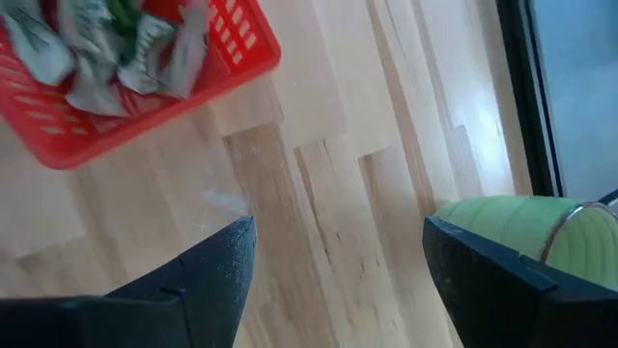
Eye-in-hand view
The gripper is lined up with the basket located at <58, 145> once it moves 119 mm to the left and 21 mm up.
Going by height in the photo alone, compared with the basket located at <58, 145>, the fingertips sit lower.
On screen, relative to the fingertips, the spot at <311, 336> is lower.
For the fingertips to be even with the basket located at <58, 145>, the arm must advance 32 mm.
